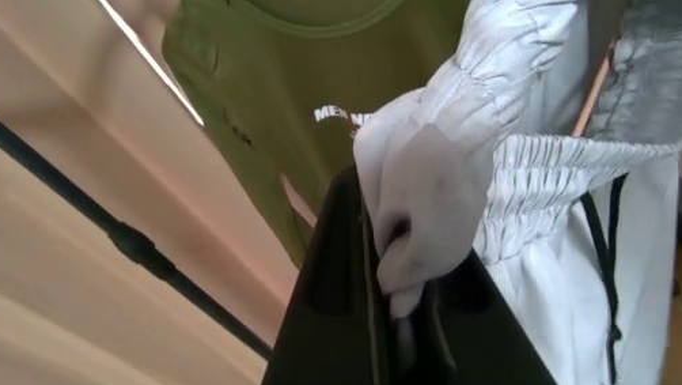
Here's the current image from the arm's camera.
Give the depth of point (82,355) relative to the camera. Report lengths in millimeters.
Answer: roughly 766 millimeters
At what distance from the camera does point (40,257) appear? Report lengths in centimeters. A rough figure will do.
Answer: roughly 67 centimeters
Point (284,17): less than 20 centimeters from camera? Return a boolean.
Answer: false
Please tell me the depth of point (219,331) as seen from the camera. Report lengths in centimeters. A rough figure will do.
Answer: roughly 99 centimeters
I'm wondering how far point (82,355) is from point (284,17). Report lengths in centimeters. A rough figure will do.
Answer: roughly 68 centimeters
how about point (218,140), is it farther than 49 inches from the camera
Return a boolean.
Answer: false
